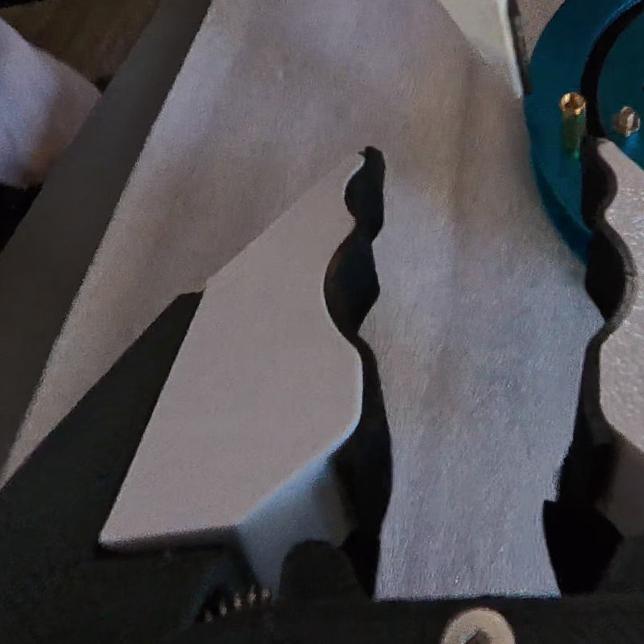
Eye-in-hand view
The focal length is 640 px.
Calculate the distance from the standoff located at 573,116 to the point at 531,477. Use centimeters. around 8.7 centimeters
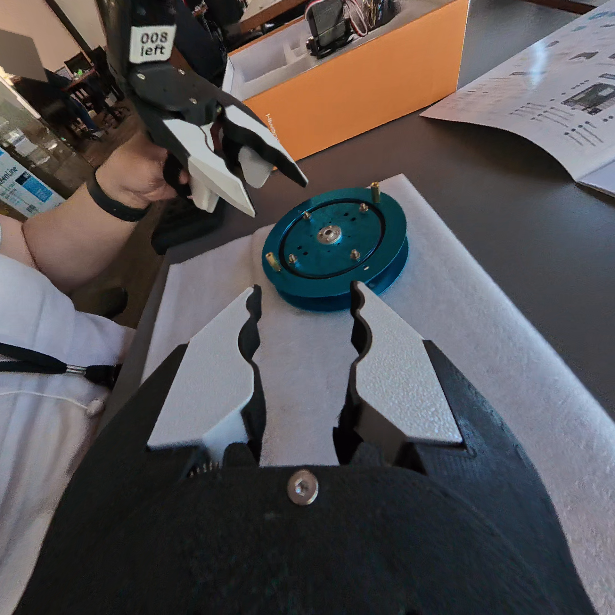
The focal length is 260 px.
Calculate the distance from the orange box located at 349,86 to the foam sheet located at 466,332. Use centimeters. around 31.0 centimeters
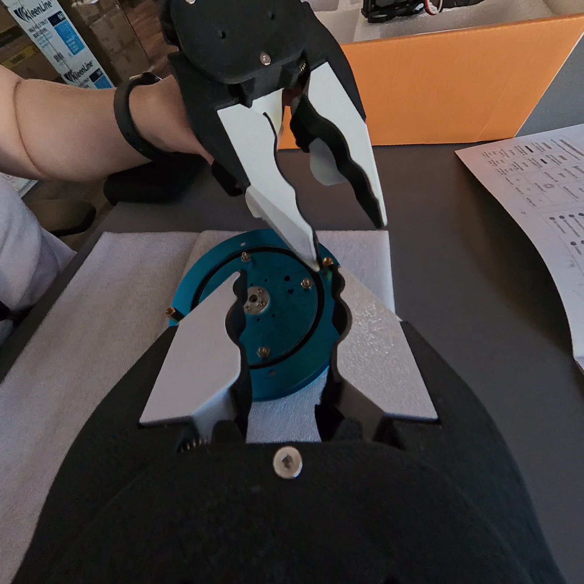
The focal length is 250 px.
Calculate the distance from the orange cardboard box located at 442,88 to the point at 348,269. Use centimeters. around 17.7 centimeters
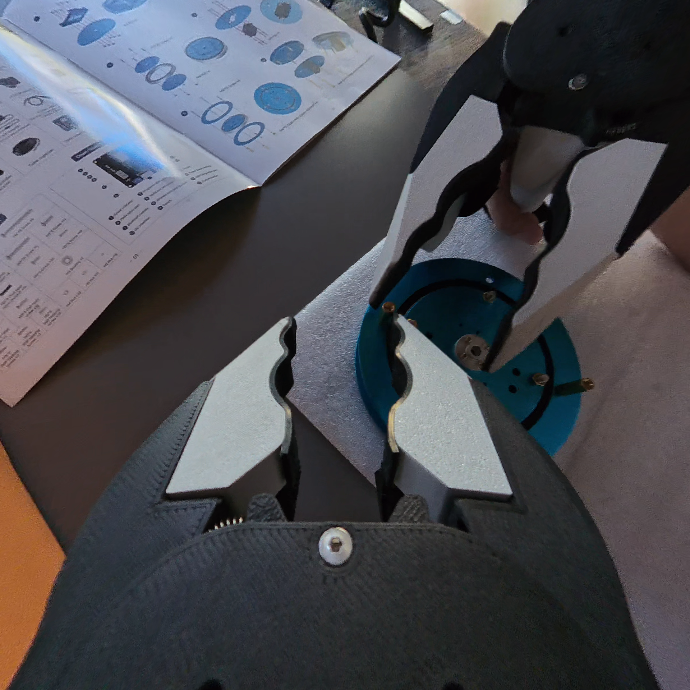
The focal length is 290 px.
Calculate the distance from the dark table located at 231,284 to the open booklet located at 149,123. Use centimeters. around 15.1 centimeters
